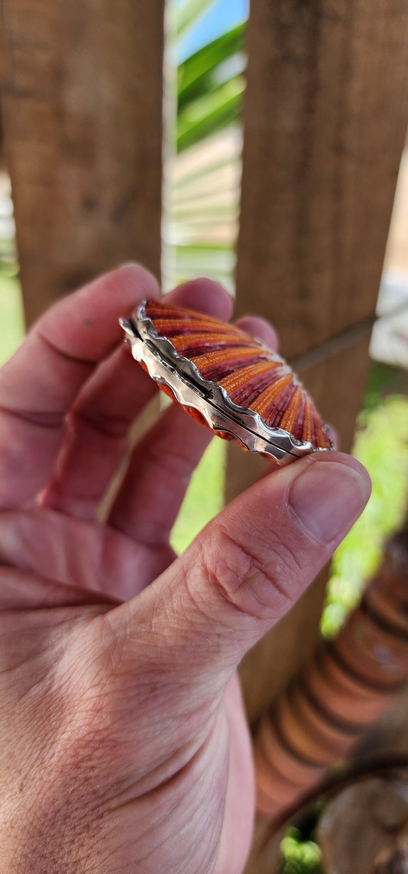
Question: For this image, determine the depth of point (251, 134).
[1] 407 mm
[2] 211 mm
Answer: [2] 211 mm

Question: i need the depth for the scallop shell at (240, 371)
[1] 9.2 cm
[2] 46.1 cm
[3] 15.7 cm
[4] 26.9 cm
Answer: [3] 15.7 cm

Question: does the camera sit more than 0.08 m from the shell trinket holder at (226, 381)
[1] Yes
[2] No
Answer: [1] Yes

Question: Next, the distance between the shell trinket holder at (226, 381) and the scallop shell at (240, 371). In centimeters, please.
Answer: 0.9 cm

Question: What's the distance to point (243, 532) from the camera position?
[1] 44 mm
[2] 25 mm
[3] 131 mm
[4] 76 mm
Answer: [3] 131 mm

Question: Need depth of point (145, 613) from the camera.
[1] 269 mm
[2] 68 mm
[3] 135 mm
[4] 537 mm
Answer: [3] 135 mm

